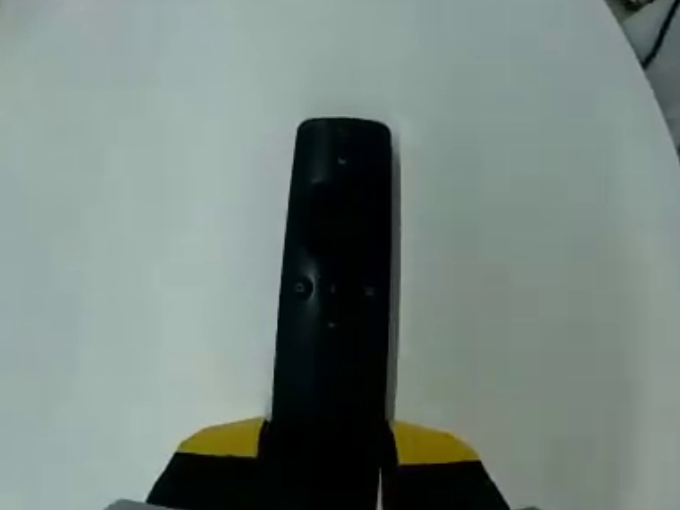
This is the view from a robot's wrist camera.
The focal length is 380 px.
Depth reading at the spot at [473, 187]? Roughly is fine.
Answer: 6 in.
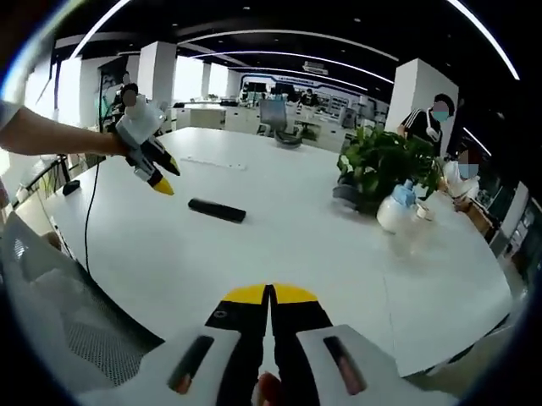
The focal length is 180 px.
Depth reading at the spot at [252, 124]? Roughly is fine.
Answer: 106 in.
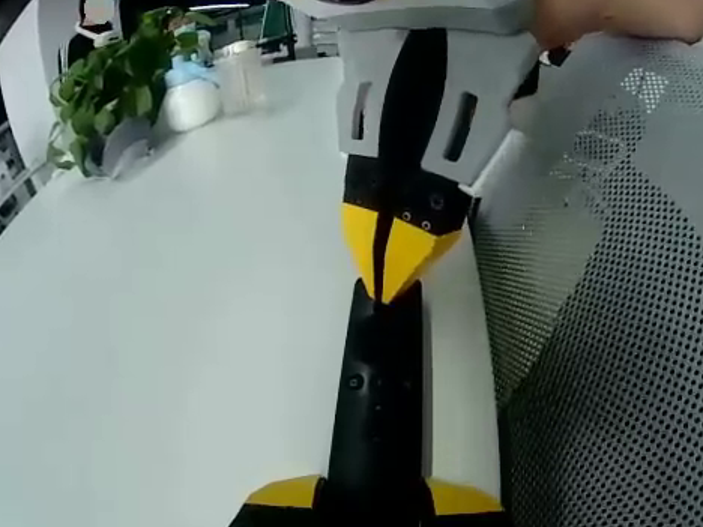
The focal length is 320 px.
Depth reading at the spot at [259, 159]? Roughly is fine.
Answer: 13 in.
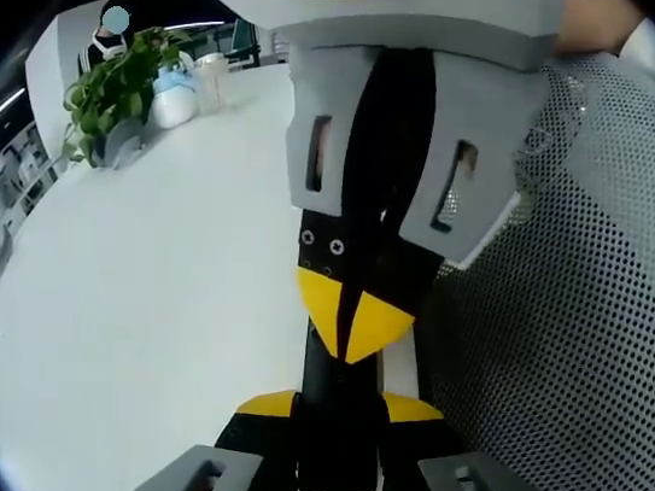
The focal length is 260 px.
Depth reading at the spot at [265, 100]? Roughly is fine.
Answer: 19 in.
